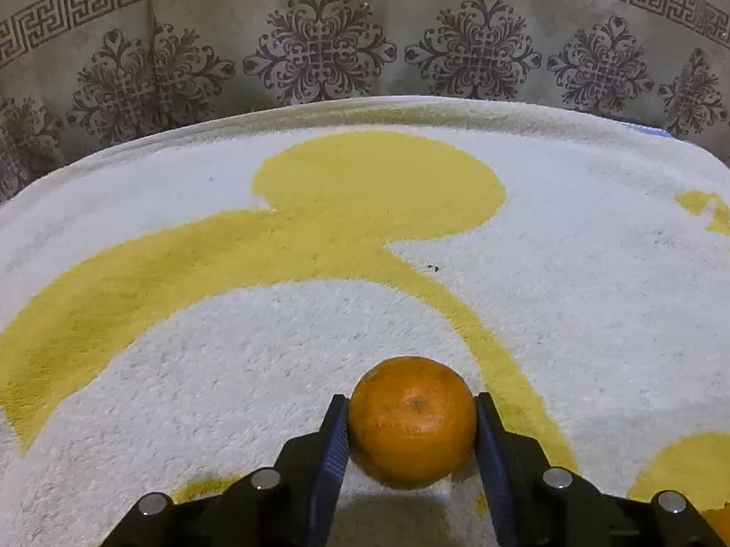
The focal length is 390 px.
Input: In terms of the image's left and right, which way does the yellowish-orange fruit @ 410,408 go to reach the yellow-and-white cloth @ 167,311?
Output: left
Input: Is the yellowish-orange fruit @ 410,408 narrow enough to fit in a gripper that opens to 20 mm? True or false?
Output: False
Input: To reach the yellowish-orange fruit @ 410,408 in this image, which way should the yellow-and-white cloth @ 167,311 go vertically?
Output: down
